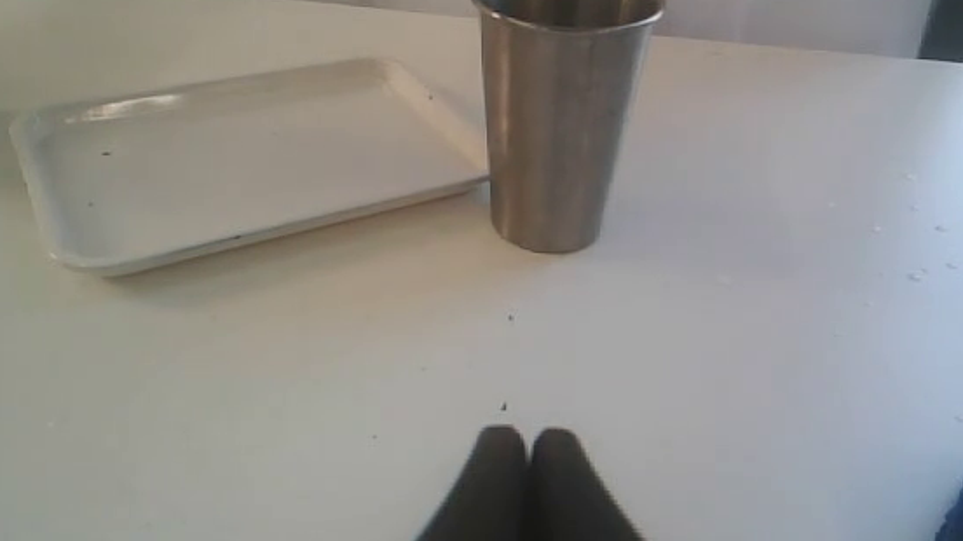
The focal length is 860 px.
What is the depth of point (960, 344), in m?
0.412
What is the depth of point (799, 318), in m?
0.423
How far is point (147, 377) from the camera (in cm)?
36.7
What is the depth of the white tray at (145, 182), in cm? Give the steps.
Real size ~ 24.9 cm
Opposite edges: (31, 199), (474, 130)
Size in pixels = sqrt((474 - 31)**2 + (199 - 130)**2) = 448 px
Depth = focal length * real size / size in pixels = 860 * 24.9 / 448 = 47.8 cm
